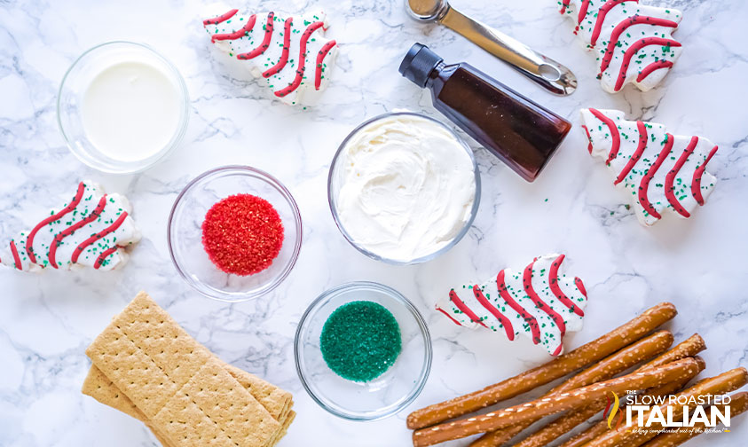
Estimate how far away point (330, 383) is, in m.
0.591
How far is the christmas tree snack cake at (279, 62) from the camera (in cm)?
57.9
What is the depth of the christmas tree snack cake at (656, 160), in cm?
57.1
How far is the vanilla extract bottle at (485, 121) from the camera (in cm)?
56.8
